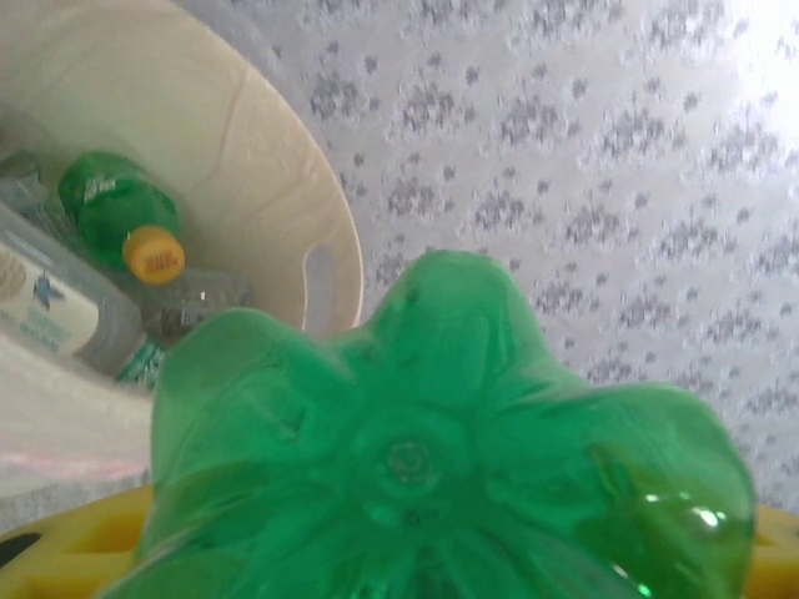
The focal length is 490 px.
Q: Is the yellow cap located at (154,255) more than 0.99 inches in width? (Y/N)
A: Y
Q: Which way should someone move the yellow cap located at (154,255) so it appears centred left-to-right in the photo, with the camera unchanged?
A: right
Q: Does the yellow cap located at (154,255) need to move down or up in the image so that it reaches the bin located at (129,77)?
A: up
